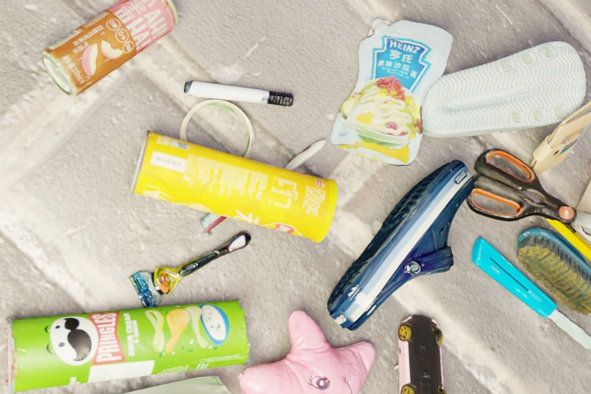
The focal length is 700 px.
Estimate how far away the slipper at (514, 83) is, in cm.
91.4
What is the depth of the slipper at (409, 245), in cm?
80.8
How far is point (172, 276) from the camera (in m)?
0.748
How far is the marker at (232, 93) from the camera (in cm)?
81.4
